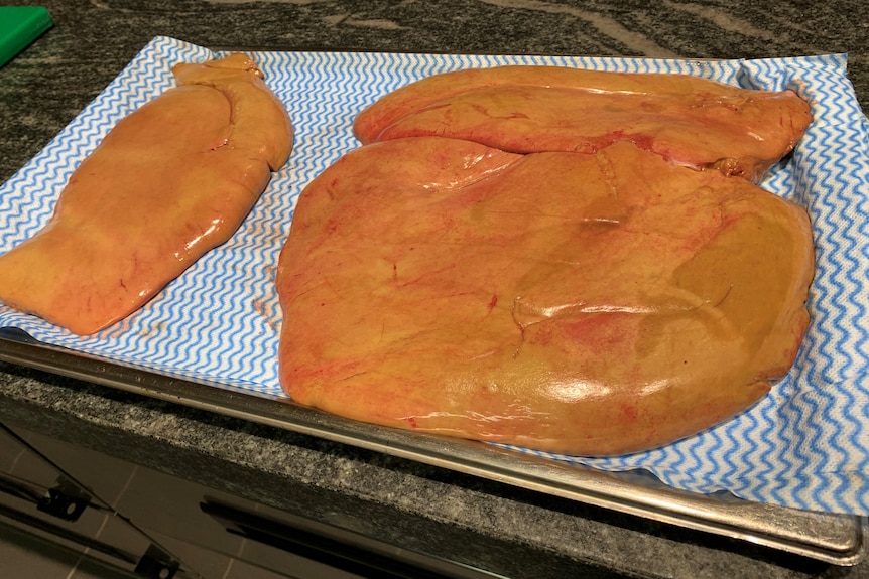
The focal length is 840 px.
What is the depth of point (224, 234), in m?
0.631
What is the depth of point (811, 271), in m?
0.507
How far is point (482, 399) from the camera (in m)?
0.476
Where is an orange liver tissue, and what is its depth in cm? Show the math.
Pixel: (547, 261)
Edges: (281, 293), (810, 233)
Apparent size = sqrt((810 - 281)**2 + (293 - 233)**2) = 532 px
Physical size ~ 32.0 cm
Distance = focal length * physical size / apparent size = 840 * 32.0 / 532 = 50.5 cm
